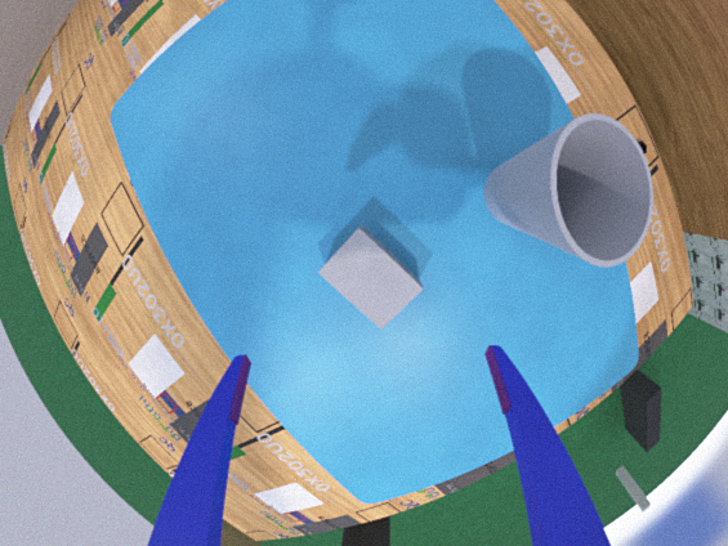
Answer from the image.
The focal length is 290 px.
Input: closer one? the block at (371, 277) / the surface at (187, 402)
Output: block at (371, 277)
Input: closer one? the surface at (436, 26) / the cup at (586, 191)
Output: cup at (586, 191)
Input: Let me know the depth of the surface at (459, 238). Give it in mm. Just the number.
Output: 217
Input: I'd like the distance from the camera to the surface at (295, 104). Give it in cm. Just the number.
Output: 20.1
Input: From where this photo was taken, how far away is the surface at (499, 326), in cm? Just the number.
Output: 23.1
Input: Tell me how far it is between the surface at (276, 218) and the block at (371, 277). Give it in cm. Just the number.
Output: 9.0
